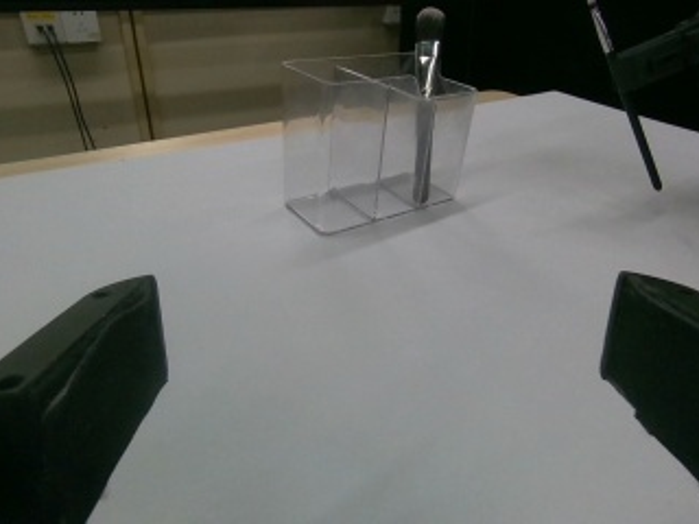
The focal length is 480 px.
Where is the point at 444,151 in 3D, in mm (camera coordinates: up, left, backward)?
(79, -68, -342)

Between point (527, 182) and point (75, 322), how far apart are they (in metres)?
0.406

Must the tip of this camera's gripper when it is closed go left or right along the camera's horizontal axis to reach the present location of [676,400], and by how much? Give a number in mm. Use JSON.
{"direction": "right", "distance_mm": 47}

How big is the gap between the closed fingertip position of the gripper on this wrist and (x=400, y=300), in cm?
15.7

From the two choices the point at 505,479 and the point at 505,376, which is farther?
the point at 505,376

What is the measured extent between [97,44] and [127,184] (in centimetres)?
114.3

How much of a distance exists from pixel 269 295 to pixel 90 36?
1.310m

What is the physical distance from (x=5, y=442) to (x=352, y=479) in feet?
0.471

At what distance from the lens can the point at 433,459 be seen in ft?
0.613

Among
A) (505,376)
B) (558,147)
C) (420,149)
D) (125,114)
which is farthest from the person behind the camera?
(125,114)

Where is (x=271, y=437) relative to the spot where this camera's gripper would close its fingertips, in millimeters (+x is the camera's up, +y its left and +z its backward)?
(-63, 38, -76)

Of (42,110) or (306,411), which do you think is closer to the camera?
(306,411)

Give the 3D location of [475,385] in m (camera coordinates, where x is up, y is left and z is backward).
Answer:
(-0.057, -0.058, -0.220)

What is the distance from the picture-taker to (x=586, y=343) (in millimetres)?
248

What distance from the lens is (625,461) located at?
0.192 meters

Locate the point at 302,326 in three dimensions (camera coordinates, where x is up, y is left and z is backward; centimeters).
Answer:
(-3.3, 2.4, -24.5)

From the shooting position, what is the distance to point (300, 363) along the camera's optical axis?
0.735 ft

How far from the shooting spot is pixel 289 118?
1.025 ft

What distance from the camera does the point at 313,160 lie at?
0.305m

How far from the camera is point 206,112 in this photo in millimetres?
1500

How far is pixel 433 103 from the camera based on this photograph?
313 millimetres

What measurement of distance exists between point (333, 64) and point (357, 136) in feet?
0.217

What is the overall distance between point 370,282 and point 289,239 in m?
0.068

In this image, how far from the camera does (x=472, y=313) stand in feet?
0.863

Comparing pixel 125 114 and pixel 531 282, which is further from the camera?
pixel 125 114

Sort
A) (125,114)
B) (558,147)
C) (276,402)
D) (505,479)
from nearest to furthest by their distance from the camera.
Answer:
(505,479) < (276,402) < (558,147) < (125,114)

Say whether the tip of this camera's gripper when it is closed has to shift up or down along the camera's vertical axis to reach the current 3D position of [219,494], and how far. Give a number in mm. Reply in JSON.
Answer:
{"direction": "down", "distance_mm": 76}
